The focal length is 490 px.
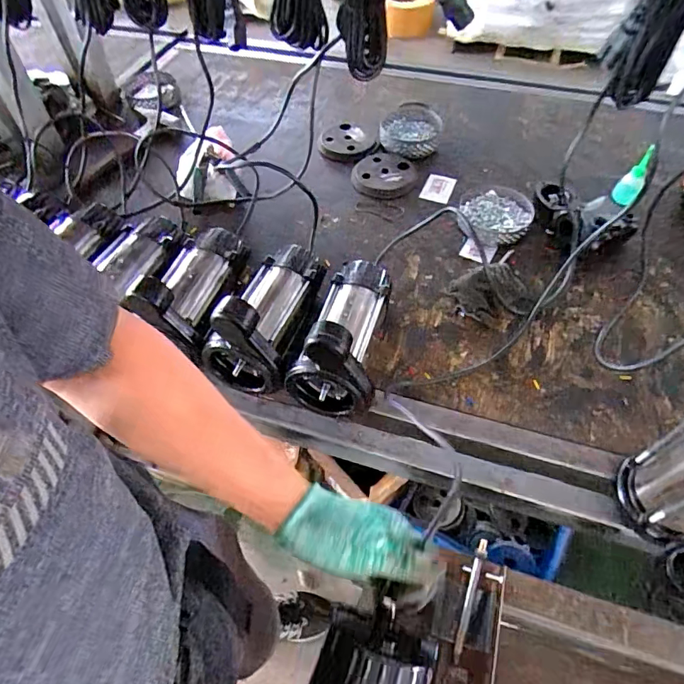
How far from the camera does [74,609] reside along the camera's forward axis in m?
0.269

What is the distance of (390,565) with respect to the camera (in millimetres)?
392

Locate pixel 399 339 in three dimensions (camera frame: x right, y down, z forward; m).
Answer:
(0.092, -0.004, 0.781)

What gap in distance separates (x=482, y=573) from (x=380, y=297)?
1.260ft

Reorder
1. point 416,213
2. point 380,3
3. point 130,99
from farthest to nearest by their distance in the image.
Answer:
point 130,99, point 416,213, point 380,3

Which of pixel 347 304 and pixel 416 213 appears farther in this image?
pixel 416 213

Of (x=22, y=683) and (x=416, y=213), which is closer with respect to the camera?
(x=22, y=683)

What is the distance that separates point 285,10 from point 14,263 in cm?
56.5

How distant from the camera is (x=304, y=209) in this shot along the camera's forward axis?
93.3 centimetres

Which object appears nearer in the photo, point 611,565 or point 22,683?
point 22,683

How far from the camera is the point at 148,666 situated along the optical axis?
32.4 cm

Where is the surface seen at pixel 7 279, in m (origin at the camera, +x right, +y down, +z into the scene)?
(-0.202, -0.038, 0.295)

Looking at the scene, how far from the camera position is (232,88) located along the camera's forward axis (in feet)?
3.898

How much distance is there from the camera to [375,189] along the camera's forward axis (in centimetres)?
98.1

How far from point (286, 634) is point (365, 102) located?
1.312 metres

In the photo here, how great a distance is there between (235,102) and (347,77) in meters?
0.306

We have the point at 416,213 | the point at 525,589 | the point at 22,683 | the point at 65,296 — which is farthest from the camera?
the point at 416,213

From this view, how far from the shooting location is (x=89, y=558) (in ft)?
0.910

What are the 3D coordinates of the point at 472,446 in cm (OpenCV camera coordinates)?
(18.4, 14.6, 68.3)

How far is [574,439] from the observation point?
2.205ft

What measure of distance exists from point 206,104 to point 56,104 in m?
0.330

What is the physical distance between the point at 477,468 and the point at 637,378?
0.291 metres

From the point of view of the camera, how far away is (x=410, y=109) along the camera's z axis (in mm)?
1114
